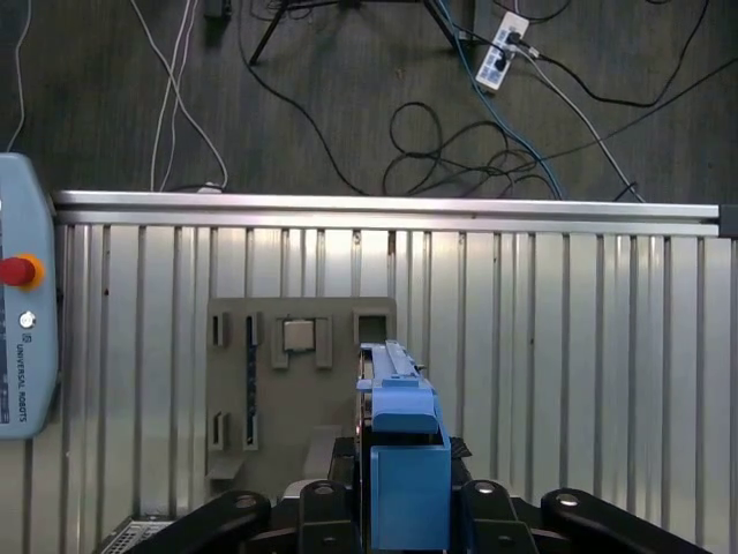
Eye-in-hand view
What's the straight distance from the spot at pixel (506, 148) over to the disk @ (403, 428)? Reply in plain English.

The vector from the spot at pixel (506, 148) to the disk @ (403, 428) has a length of 138.7 cm.

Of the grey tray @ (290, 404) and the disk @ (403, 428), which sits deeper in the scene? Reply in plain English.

Of the grey tray @ (290, 404) and the disk @ (403, 428), the one sitting further away is the grey tray.

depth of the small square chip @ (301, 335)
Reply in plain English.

Relative to the camera, the small square chip @ (301, 335) sits at a depth of 49.4 cm.

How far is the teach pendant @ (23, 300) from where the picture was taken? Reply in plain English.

From the lens, the teach pendant @ (23, 300) is about 46.6 cm away.

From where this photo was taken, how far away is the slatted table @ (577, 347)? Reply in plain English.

The camera sees the slatted table @ (577, 347) at a depth of 52.0 cm.

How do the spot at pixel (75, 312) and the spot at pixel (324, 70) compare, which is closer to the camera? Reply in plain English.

Out of the spot at pixel (75, 312) and the spot at pixel (324, 70), closest to the camera is the spot at pixel (75, 312).

